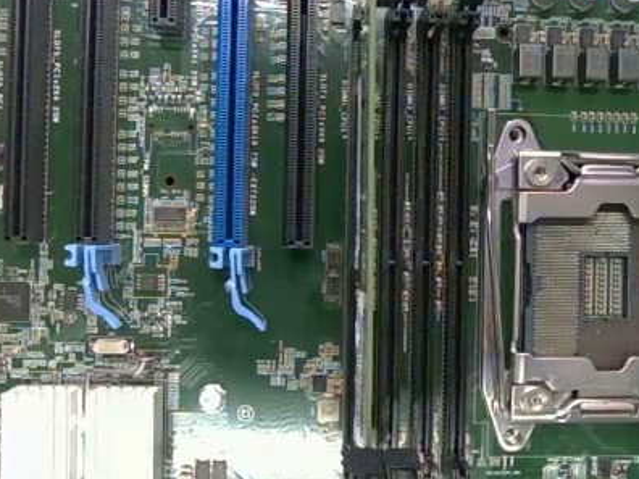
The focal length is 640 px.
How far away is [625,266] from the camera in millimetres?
196

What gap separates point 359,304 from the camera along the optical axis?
7.53 inches

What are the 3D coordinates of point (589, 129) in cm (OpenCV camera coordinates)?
(8.6, -3.5, 19.8)

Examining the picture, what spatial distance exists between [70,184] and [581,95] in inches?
6.40

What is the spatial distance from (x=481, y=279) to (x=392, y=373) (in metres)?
0.040

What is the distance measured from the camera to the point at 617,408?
0.194m

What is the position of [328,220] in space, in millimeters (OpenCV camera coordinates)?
(3, -6, 198)

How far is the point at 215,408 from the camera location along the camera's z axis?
198mm

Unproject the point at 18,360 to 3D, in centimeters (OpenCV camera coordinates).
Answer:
(-9.2, 3.7, 19.8)

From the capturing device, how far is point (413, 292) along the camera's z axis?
19.7cm

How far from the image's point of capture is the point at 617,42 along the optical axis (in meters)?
0.198

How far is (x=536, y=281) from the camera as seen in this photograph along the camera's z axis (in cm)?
19.6

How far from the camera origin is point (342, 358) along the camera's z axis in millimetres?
198

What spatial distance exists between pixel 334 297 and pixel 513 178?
0.221ft

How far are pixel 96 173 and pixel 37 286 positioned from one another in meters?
0.039

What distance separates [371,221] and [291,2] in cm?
7.2

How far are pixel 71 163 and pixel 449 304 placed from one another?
4.88 inches

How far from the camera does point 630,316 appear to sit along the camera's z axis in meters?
0.196
